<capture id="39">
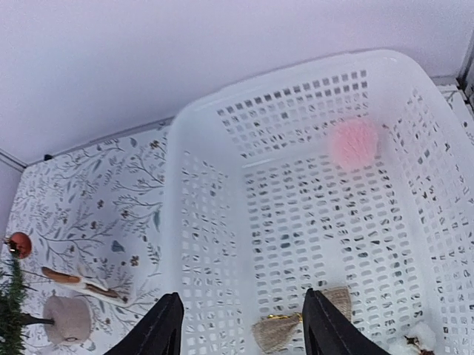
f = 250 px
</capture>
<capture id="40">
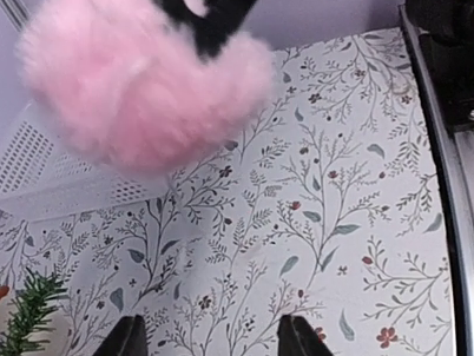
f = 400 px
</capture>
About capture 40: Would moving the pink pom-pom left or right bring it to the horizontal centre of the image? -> right
